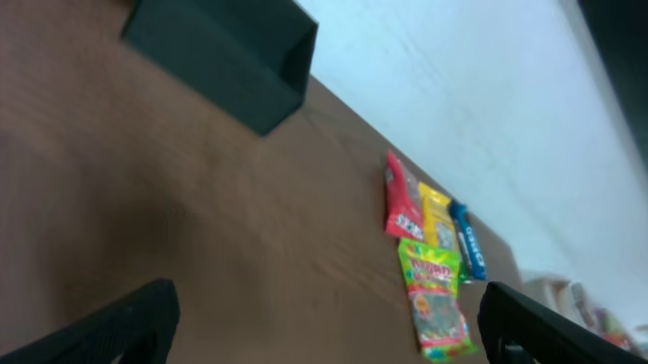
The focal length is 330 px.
Is pixel (556, 287) less than 2000 millimetres from the camera? Format: JSON Answer: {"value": true}
Estimate the distance from the camera to pixel (599, 280). Give it in mm. No need to be exact. Format: JSON Answer: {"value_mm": 1237}
What's the range from the camera to pixel (208, 196), in mm? No need to be exact. Format: JSON Answer: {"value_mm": 326}
Under 150 millimetres from the camera, pixel (44, 173)? Format: JSON Answer: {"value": false}
Of pixel (622, 84) and pixel (146, 165), is the latter farther from the camera? Format: JSON Answer: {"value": false}
If you measured straight from pixel (146, 165) to pixel (556, 287) with a ruler, what would you get, in mm? No need to be exact. Format: JSON Answer: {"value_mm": 1446}
what is distance of pixel (461, 67) to the camera
Give it in mm. No need to be exact. Format: JSON Answer: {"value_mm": 580}
